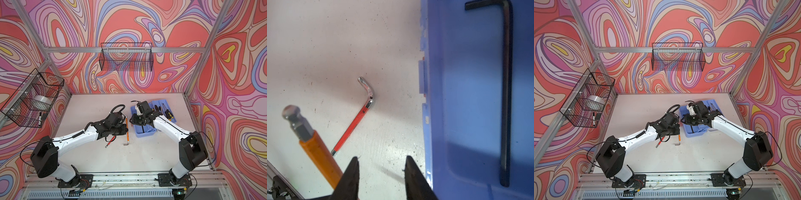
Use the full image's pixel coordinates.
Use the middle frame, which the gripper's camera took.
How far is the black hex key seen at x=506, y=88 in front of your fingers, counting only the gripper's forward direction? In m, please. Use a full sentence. Along the gripper's pointing direction, the black hex key seen at x=506, y=88 lies ahead of the fingertips by 0.078 m.
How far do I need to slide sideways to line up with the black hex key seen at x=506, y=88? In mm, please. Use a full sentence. The arm's lateral step to align the jaws with the black hex key seen at x=506, y=88 is 145 mm right.
